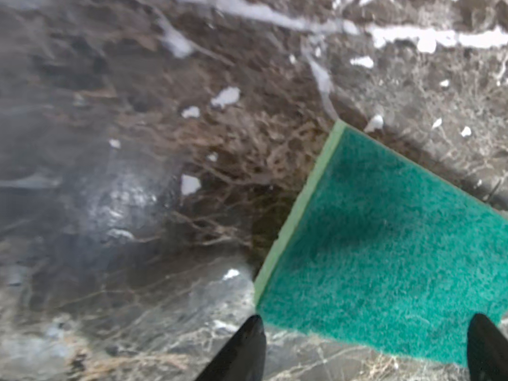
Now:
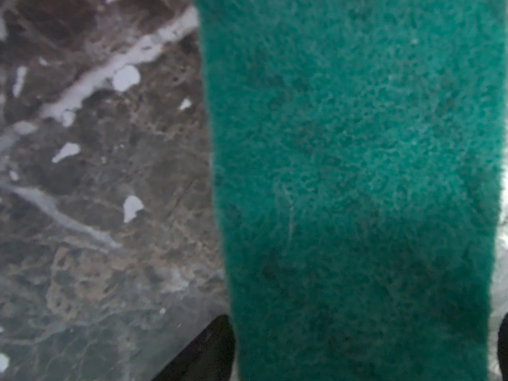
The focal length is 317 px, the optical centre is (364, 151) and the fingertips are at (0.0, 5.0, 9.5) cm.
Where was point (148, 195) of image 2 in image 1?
[389, 122]
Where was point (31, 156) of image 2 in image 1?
[339, 48]
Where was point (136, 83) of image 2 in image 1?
[430, 53]
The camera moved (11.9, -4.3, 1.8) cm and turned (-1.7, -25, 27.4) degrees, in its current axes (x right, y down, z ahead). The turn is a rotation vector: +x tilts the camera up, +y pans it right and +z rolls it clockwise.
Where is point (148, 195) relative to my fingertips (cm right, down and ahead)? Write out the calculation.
Match in image 1: (389, 122)
Lens distortion: small
Without the rotation = (389, 122) rotated by (1.7, 25, -27.4) degrees = (515, 63)
Disparity in x = 515 - 148 = 367 px
Pixels from centre = 515 - 364 = 151 px
Depth = (focal length * move right - pixels from centre * move ahead) / disparity = (317 * 11.9 - 151 * 1.8) / 367 = (3772.3 - 271.8) / 367 = 3500.5 / 367 = 9.5 cm
Right of the camera = (x - centre x) * depth / focal length = (148 - 364) * 9.5 / 317 = -6.5 cm
Down from the camera = (y - centre y) * depth / focal length = (195 - 151) * 9.5 / 317 = 1.3 cm
Offset = (right, down, depth) - fingertips = (-6.5, 1.3, 9.5) - (0.0, 5.0, 9.5) = (-6.5, -3.7, 0.0) cm
Would closing now pinch that exact spot? no
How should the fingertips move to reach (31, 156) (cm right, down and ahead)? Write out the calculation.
Match in image 1: (339, 48)
Lens distortion: small
Without the rotation = (339, 48) rotated by (1.7, 25, -27.4) degrees = (426, 25)
Disparity in x = 426 - 31 = 395 px
Pixels from centre = 426 - 364 = 62 px
Depth = (focal length * move right - pixels from centre * move ahead) / disparity = (317 * 11.9 - 62 * 1.8) / 395 = (3772.3 - 111.6) / 395 = 3660.7 / 395 = 9.3 cm
Right of the camera = (x - centre x) * depth / focal length = (31 - 364) * 9.3 / 317 = -9.8 cm
Down from the camera = (y - centre y) * depth / focal length = (156 - 151) * 9.3 / 317 = 0.1 cm
Offset = (right, down, depth) - fingertips = (-9.8, 0.1, 9.3) - (0.0, 5.0, 9.5) = (-9.8, -4.9, -0.2) cm
Would closing now pinch that exact spot? no
